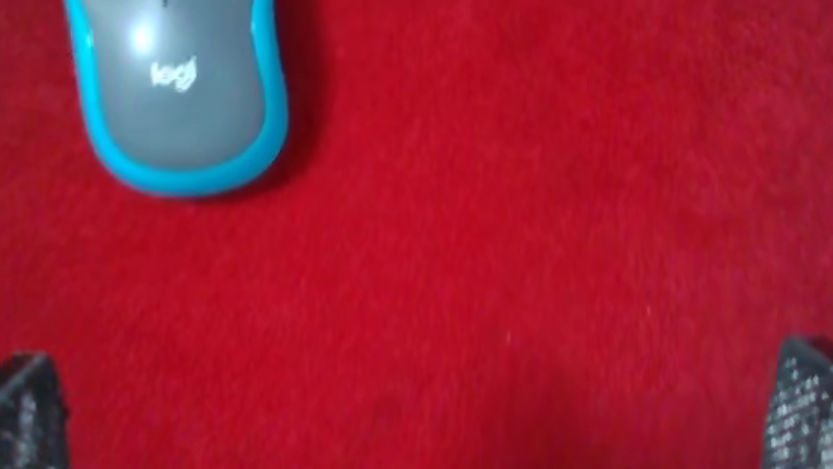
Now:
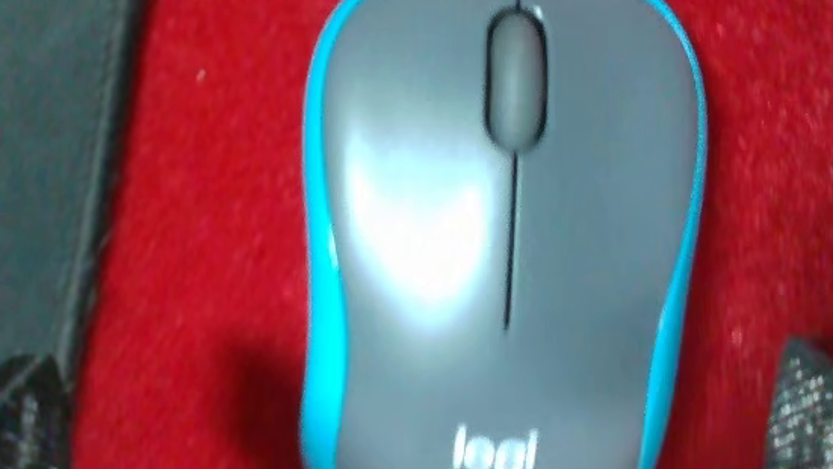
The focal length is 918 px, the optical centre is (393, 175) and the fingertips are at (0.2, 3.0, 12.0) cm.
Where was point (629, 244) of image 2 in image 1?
out of view
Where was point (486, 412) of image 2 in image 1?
[165, 52]
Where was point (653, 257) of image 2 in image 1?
out of view
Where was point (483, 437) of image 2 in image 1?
[167, 66]
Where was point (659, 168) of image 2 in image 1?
out of view
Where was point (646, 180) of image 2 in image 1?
out of view
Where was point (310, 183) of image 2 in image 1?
out of view
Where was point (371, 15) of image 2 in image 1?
out of view
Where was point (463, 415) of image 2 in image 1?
[154, 57]
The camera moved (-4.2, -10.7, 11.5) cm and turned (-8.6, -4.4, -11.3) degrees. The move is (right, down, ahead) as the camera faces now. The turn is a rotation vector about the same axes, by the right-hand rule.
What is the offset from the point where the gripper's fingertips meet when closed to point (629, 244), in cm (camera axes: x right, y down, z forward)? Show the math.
Same point in image 1: out of view, so can't triangulate
Depth ≈ 12.1 cm
Right of the camera = (x − centre x) × depth ÷ focal length = (629 − 393) × 12.1 ÷ 918 = 3.1 cm
Down from the camera = (y − centre y) × depth ÷ focal length = (244 − 175) × 12.1 ÷ 918 = 0.9 cm
From the fingertips = (right, down, depth) − fingertips = (3.1, 0.9, 12.1) − (0.2, 3.0, 12.0) = (2.9, -2.1, 0.1) cm
Between the fingers? no
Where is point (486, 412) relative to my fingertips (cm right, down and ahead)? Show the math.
Same point in image 1: (165, 52)
Lens distortion: small
Without the rotation = (165, 52) rotated by (8.6, 4.4, 11.3) degrees = (274, -125)
Disparity in y = -125 − 412 = -537 px
Pixels from centre = -125 − 175 = -300 px
Depth = (focal length × move down − pixels from centre × move ahead) ÷ disparity = (918 × (-10.7) − (-300) × 11.5) ÷ (-537) = (-9822.6 − (-3450)) ÷ (-537) = -6372.6 ÷ (-537) = 11.9 cm
Right of the camera = (x − centre x) × depth ÷ focal length = (486 − 393) × 11.9 ÷ 918 = 1.2 cm
Down from the camera = (y − centre y) × depth ÷ focal length = (412 − 175) × 11.9 ÷ 918 = 3.1 cm
From the fingertips = (right, down, depth) − fingertips = (1.2, 3.1, 11.9) − (0.2, 3.0, 12.0) = (1.0, 0.1, -0.1) cm
Between the fingers? yes
